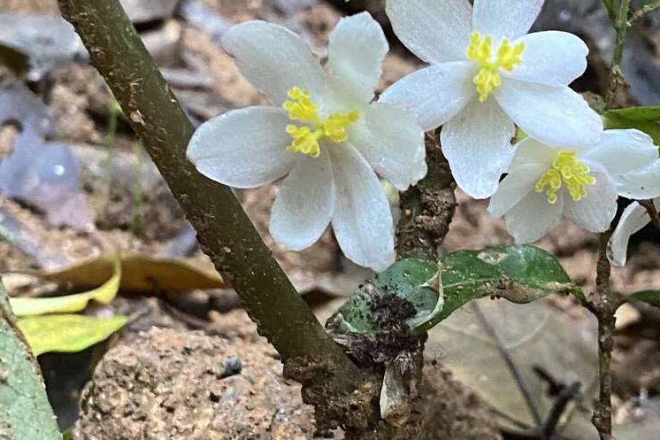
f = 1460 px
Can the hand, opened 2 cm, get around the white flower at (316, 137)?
no
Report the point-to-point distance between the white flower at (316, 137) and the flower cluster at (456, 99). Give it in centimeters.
That's roughly 1.9 cm.
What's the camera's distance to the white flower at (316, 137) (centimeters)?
Close to 18.6 cm.
